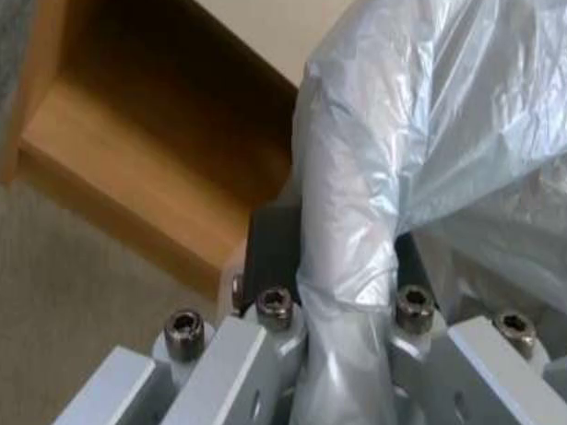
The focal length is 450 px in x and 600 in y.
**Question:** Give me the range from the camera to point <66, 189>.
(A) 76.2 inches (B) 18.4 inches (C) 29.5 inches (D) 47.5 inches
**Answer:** (B)

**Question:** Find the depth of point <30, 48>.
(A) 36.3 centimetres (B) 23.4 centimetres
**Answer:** (A)

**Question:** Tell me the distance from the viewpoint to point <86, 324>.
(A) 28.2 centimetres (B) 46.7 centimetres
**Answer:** (B)

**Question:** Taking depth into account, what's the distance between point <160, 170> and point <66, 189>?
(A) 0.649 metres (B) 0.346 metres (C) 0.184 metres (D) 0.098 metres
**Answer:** (D)

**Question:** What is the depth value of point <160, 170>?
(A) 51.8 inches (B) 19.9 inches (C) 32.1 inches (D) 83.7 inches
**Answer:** (B)

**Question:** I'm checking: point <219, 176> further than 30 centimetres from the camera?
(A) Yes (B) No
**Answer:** (A)

